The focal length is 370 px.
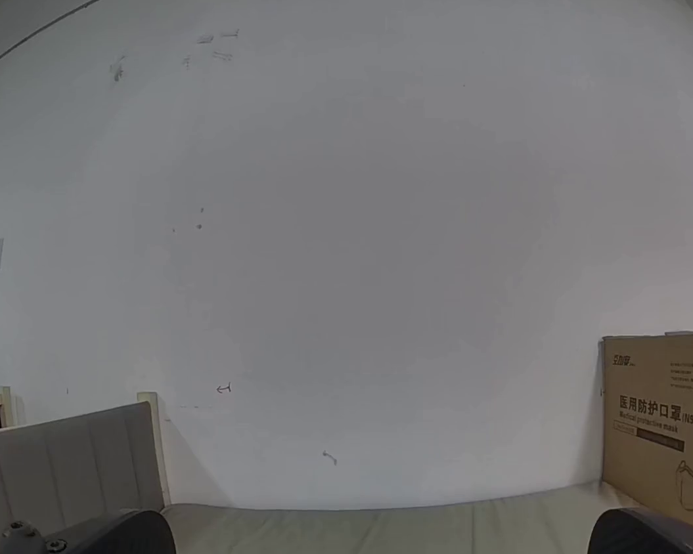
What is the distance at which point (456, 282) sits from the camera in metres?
1.120

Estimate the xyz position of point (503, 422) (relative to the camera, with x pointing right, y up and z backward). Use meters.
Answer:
(0.486, -0.445, -1.021)

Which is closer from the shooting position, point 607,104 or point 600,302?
point 600,302

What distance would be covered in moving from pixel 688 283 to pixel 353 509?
149.6 centimetres

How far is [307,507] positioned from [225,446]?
331 millimetres

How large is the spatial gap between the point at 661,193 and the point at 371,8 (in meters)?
1.424

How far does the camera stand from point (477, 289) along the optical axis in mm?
1109

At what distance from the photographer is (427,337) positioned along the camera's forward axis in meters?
1.095

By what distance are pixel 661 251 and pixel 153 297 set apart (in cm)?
186.3

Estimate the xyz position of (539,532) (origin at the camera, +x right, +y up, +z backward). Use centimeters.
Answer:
(47.8, -63.1, -69.0)

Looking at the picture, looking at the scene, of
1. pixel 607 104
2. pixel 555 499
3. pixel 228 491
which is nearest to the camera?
pixel 555 499

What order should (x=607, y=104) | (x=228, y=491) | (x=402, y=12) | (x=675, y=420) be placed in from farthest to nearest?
(x=402, y=12) → (x=607, y=104) → (x=228, y=491) → (x=675, y=420)

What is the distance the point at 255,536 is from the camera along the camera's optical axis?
81.5cm

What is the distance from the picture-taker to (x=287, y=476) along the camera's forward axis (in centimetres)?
104.8

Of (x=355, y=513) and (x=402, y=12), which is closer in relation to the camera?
(x=355, y=513)

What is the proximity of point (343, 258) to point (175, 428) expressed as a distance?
79.9cm

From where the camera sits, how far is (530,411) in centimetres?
102.0

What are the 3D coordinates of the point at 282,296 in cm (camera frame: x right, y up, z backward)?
(-20.0, -5.8, -115.9)

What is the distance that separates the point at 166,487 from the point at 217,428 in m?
0.305

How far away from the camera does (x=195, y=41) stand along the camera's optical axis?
142.9 cm

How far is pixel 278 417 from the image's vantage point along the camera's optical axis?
1.088 metres

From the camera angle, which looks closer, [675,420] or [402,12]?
[675,420]

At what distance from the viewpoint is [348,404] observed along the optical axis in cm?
107.7
